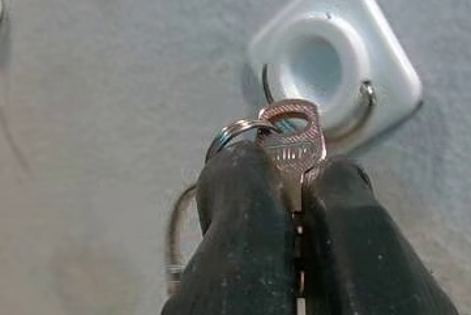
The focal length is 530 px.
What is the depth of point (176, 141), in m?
0.198
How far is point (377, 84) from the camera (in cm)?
13.6
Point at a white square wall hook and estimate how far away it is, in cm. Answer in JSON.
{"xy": [329, 50], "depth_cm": 14.1}
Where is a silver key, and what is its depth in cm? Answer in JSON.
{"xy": [296, 149], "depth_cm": 12.3}
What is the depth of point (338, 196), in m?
0.084
